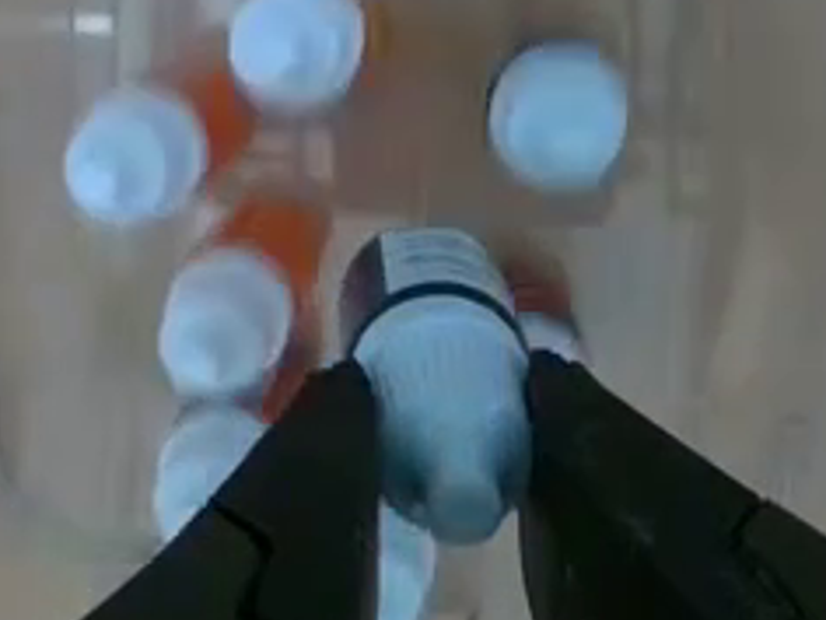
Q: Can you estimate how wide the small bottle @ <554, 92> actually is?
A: Close to 1.8 cm.
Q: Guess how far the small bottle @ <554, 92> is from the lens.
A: The camera is 14.1 cm from the small bottle @ <554, 92>.
